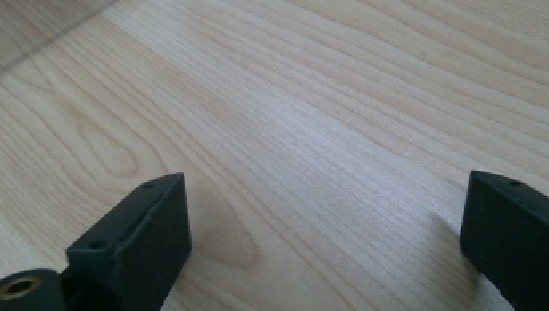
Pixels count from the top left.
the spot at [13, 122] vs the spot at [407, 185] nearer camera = the spot at [407, 185]
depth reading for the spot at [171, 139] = 12.4 cm
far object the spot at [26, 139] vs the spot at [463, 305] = the spot at [26, 139]
